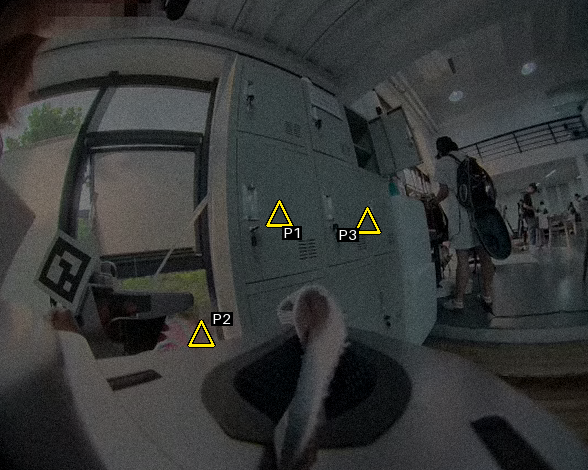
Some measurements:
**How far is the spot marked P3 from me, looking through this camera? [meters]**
0.716

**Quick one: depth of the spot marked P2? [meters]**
0.937

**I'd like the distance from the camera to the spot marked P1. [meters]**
0.486

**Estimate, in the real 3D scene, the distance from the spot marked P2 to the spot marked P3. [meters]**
1.200

